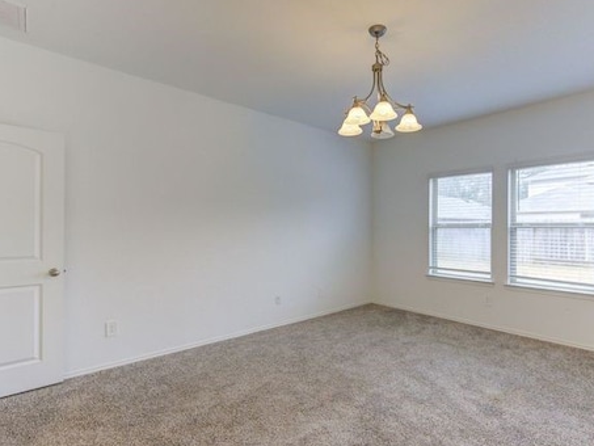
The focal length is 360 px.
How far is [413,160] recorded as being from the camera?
5.02m

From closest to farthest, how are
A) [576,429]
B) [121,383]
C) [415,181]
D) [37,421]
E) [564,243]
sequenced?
[576,429] < [37,421] < [121,383] < [564,243] < [415,181]

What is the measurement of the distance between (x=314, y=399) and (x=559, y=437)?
1548 mm

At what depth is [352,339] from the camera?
3.93 m

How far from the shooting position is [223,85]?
361 cm

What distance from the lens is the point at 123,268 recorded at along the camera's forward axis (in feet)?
11.3

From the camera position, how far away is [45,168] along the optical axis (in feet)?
9.78

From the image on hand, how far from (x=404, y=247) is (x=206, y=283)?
2.80 meters

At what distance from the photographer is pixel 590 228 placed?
11.0 ft

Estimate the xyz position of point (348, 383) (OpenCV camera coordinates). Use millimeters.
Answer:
(418, 1277, 2850)

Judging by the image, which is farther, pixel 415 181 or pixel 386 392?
pixel 415 181

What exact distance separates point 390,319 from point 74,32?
426 centimetres

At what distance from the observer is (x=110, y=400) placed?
8.93 ft

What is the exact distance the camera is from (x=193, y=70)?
10.8ft

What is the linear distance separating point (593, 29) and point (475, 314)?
125 inches

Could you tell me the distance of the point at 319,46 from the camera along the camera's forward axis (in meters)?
2.72

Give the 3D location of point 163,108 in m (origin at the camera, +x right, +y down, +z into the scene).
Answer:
(-1.26, -1.10, 3.65)

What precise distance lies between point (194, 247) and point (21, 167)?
1523mm

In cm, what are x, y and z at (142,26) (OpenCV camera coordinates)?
(-104, -134, 262)

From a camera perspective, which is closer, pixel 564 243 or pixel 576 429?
pixel 576 429

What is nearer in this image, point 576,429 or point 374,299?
point 576,429

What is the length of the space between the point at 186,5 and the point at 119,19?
20.7 inches

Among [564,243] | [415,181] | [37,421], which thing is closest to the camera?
[37,421]
